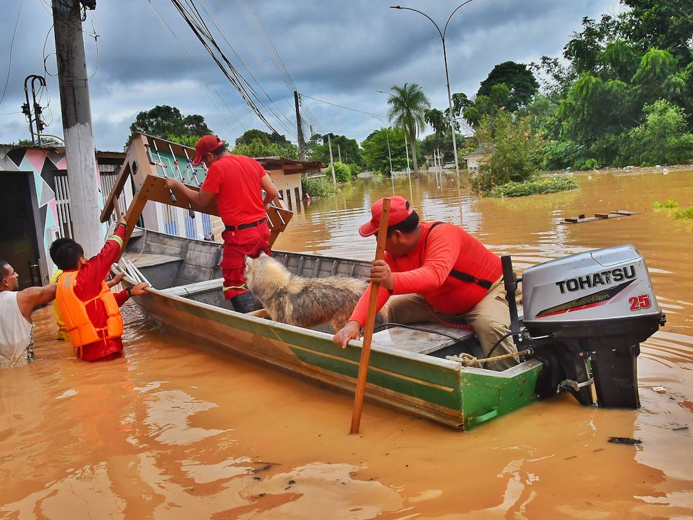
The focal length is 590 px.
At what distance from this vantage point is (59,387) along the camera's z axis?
5618mm

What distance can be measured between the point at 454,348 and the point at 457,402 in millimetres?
885

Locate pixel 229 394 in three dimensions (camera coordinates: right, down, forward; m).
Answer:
(-1.04, 1.20, 5.21)

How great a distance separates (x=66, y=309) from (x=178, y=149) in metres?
3.30

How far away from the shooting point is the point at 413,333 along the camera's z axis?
474 centimetres

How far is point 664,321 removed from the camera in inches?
139

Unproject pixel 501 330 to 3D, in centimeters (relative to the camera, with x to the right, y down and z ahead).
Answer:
(112, 51, 436)

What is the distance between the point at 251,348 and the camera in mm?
5769

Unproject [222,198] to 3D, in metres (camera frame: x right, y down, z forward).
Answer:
(-1.37, -0.67, 6.44)

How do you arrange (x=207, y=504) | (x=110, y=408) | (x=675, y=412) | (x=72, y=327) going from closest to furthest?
1. (x=207, y=504)
2. (x=675, y=412)
3. (x=110, y=408)
4. (x=72, y=327)

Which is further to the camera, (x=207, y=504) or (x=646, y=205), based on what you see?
(x=646, y=205)

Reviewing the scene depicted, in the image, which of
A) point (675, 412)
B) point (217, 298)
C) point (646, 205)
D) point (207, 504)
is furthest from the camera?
point (646, 205)

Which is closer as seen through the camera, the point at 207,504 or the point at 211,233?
the point at 207,504

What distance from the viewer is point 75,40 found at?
7.63 m

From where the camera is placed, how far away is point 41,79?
10790mm

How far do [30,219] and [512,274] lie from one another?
9.40 m

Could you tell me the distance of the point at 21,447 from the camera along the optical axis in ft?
14.1

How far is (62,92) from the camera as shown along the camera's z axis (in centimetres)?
758

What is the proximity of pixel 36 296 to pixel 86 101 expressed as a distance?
3.05 meters

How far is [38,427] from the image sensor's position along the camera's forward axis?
4.70 meters

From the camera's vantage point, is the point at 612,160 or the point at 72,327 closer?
the point at 72,327

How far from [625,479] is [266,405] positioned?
2704mm

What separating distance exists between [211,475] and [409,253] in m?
2.06
